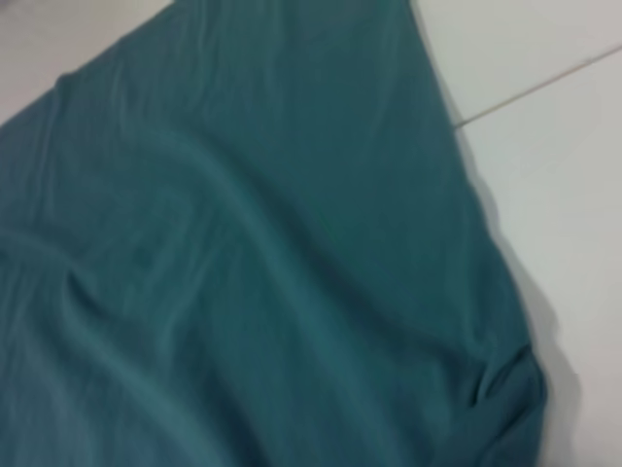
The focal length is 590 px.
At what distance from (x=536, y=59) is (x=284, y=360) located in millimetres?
191

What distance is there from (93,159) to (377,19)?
0.837 feet

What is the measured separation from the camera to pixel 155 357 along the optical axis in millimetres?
325

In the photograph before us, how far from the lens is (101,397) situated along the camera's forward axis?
334 mm

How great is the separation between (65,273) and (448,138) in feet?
0.92

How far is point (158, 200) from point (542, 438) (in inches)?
11.33

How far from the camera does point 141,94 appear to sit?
0.49m

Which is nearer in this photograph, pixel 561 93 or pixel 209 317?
pixel 561 93

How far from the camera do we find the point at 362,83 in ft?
1.16

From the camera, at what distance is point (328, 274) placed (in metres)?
0.29

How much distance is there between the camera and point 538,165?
262 millimetres

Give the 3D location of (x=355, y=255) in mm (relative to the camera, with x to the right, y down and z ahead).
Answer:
(19, 9, 289)

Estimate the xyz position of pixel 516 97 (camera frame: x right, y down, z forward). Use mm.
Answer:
(97, -67, 288)

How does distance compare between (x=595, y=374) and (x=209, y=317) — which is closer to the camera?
(x=595, y=374)

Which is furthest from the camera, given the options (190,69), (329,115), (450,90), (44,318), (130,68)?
(130,68)

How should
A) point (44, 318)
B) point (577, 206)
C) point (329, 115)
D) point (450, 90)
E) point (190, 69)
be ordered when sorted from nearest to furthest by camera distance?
1. point (577, 206)
2. point (450, 90)
3. point (329, 115)
4. point (44, 318)
5. point (190, 69)

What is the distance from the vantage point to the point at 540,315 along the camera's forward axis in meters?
0.23

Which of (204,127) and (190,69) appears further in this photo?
(190,69)

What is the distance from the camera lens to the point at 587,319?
22.0 centimetres

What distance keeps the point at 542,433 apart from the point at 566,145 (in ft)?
0.41

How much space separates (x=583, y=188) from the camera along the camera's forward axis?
245 mm

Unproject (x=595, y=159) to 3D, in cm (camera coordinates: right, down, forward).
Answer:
(11.7, -3.2, 24.9)

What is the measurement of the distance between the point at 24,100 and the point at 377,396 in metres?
0.55
